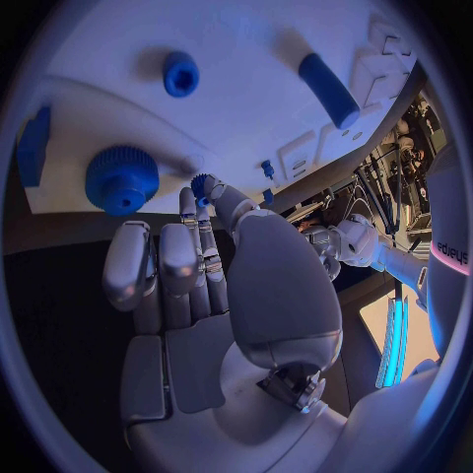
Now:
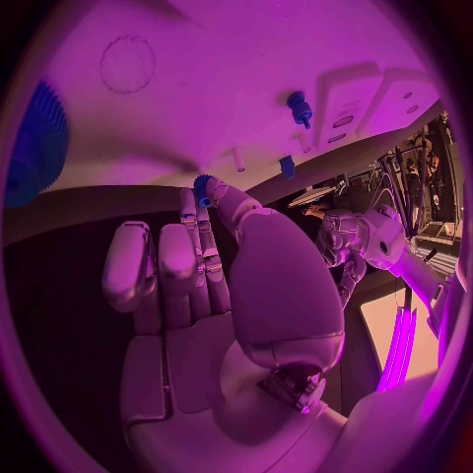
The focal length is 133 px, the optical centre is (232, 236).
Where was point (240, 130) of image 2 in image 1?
[236, 183]
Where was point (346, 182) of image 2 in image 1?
[331, 196]
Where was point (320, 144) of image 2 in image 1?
[288, 179]
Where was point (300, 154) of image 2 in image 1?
[274, 188]
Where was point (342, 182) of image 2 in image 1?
[328, 197]
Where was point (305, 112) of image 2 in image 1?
[270, 172]
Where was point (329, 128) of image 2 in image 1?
[290, 170]
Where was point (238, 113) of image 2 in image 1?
[235, 176]
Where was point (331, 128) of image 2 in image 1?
[292, 170]
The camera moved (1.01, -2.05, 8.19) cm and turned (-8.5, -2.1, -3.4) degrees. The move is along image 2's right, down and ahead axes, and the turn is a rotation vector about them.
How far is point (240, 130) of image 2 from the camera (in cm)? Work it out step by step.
In image 1: (236, 183)
Lens distortion: too large to triangulate
Estimated depth ≈ 9.4 cm
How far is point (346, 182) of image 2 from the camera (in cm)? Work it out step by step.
In image 1: (331, 196)
Lens distortion: too large to triangulate
Estimated depth ≈ 93.4 cm
